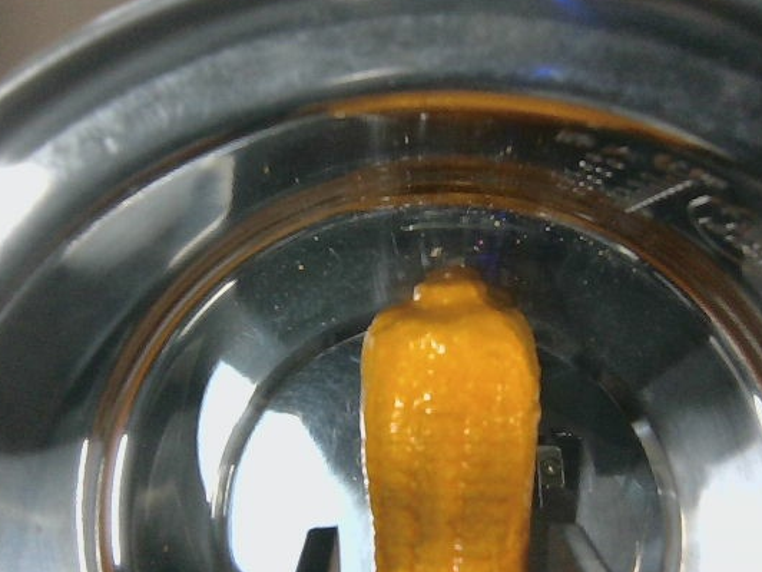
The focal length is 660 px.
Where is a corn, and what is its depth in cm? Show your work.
Location: (450, 359)
Edge pixels: (365, 467), (533, 467)
Size in pixels = 533 - 365 = 168 px
Physical size ≈ 3.8 cm
Distance = focal length * physical size / size in pixels = 660 * 3.8 / 168 = 14.9 cm
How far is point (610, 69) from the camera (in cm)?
10.6
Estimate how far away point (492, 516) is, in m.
0.146
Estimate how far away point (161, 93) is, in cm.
10.6
